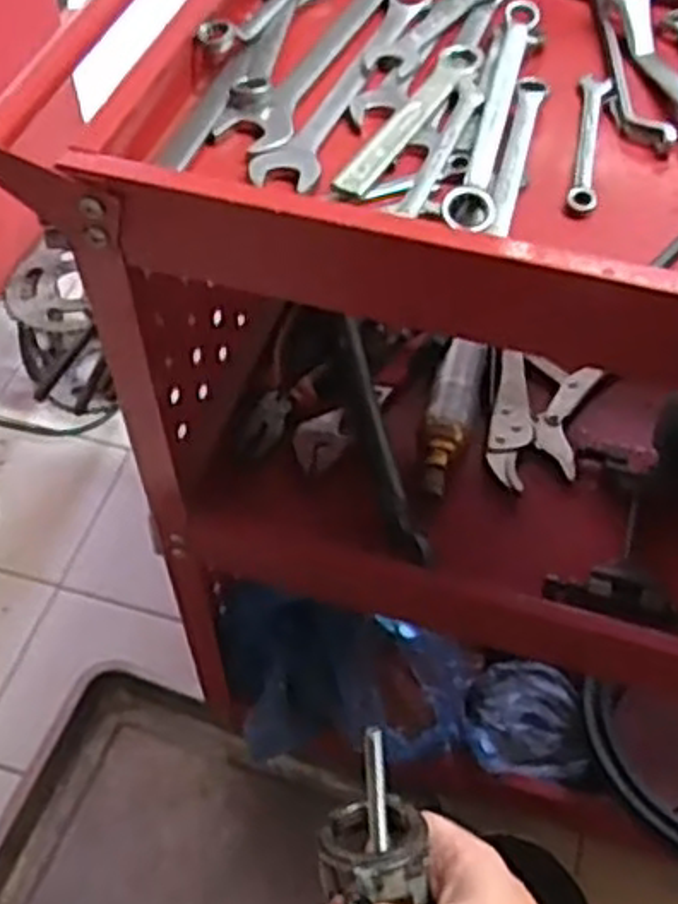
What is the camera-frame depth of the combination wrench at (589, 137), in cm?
57.6
